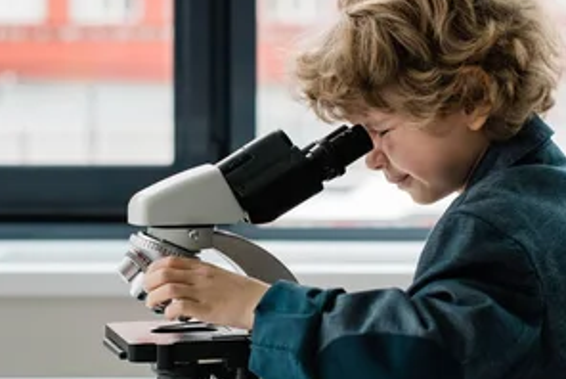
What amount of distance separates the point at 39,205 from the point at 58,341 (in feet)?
1.69

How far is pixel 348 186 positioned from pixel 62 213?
1.91 ft

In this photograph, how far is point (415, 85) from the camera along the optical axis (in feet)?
4.02

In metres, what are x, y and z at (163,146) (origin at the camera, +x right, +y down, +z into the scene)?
(-0.24, -0.09, 2.71)

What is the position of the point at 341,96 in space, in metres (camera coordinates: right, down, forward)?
(0.05, -0.09, 1.26)

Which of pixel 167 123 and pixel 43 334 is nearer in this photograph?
pixel 43 334

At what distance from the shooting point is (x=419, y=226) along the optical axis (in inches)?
104

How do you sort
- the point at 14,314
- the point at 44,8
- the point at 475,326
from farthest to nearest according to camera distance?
the point at 44,8 → the point at 14,314 → the point at 475,326

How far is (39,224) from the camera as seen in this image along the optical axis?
8.76 feet

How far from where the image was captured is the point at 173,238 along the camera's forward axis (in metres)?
1.15

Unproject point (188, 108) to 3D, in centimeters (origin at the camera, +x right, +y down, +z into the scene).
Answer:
(-19, -16, 267)

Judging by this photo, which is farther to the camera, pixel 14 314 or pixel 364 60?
pixel 14 314

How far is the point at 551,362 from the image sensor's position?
45.8 inches

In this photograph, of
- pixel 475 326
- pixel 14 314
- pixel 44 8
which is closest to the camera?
pixel 475 326

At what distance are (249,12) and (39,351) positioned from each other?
804 millimetres

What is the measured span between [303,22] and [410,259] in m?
0.56

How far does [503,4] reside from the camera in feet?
4.12

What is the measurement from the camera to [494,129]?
1280 mm

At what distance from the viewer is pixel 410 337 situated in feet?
3.48

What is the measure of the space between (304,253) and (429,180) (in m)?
1.20

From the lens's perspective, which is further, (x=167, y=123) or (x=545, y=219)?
(x=167, y=123)

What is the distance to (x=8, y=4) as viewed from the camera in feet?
8.84
